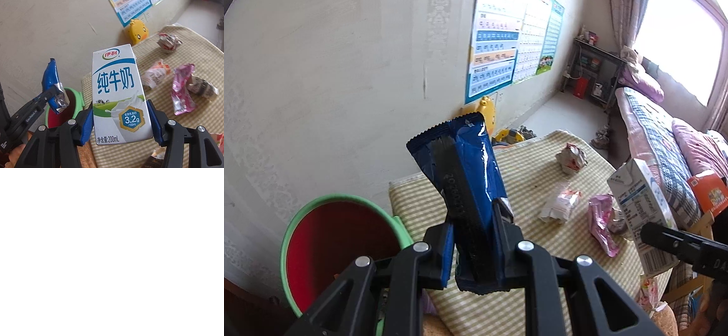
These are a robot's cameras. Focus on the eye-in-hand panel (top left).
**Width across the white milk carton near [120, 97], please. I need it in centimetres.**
~5 cm

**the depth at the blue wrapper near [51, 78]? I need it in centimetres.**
~19 cm

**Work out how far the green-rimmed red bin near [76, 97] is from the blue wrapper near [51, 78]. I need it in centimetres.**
~20 cm

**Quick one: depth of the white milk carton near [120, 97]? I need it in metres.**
~0.10 m

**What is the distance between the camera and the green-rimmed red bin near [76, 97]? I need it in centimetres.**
~38 cm

